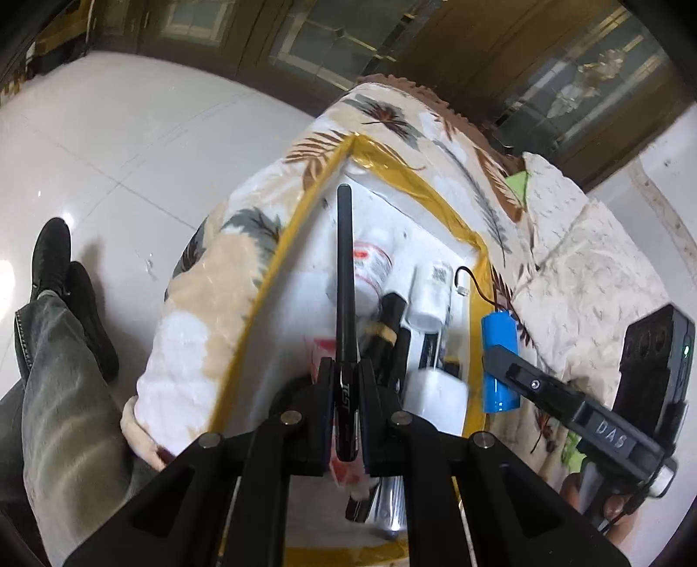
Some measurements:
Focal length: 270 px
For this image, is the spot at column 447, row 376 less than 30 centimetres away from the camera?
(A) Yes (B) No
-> (A)
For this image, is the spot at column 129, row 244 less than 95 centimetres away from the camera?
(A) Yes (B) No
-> (A)
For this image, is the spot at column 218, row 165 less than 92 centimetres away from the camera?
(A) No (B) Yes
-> (B)
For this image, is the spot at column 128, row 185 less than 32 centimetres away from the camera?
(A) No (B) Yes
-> (A)
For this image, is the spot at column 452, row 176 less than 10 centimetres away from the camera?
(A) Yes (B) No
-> (B)
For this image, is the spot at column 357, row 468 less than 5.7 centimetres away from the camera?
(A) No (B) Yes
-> (A)
